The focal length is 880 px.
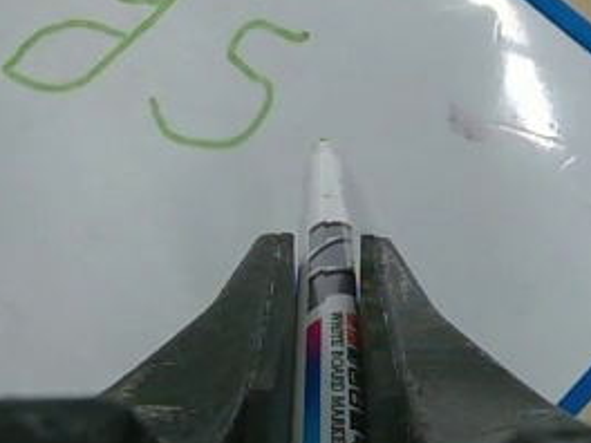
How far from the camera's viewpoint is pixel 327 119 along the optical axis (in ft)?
0.770

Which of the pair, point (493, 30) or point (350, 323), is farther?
point (493, 30)

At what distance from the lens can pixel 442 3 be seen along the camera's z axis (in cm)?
22.7

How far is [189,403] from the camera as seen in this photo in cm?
8.0

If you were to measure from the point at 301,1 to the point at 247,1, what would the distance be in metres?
0.014

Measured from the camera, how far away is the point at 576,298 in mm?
234

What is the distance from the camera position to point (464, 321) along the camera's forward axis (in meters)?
0.238

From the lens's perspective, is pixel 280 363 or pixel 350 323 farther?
pixel 350 323

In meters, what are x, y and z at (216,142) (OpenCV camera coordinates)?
(-0.021, -0.022, 0.239)

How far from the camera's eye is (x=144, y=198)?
24.3cm

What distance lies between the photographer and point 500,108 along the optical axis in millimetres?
229

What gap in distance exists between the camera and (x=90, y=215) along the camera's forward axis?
0.246m

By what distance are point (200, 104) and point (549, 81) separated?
0.306ft

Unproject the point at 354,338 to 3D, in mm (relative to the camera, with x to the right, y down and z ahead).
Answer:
(8, 16, 120)

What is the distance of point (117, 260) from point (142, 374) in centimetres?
16.1

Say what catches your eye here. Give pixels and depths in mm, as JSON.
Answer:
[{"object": "white marker", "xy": [332, 361], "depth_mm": 116}]

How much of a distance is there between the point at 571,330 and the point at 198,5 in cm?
13.3

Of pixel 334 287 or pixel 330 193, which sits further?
pixel 330 193
